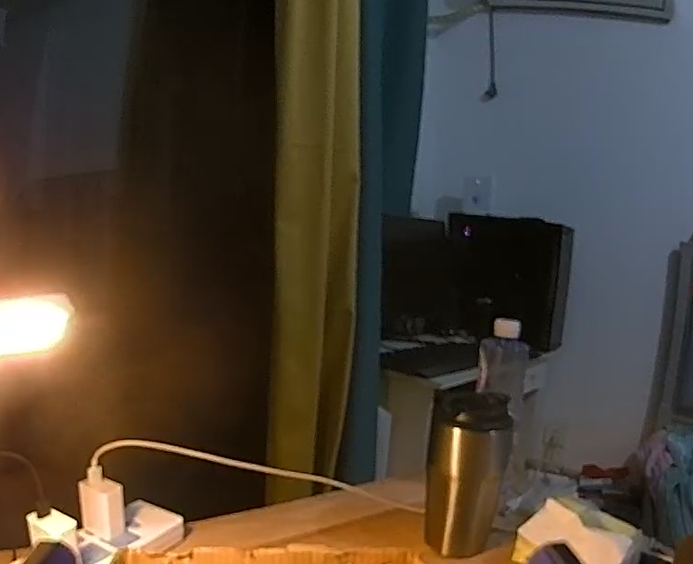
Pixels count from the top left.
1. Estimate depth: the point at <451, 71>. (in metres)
2.32 m.
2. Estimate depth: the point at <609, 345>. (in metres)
2.08 m.
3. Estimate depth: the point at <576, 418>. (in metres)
2.13 m.
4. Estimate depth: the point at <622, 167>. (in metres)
2.03 m.
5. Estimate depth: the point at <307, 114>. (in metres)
1.08 m.
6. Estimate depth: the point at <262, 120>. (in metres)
1.15 m.
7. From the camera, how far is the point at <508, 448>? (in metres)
0.55 m.
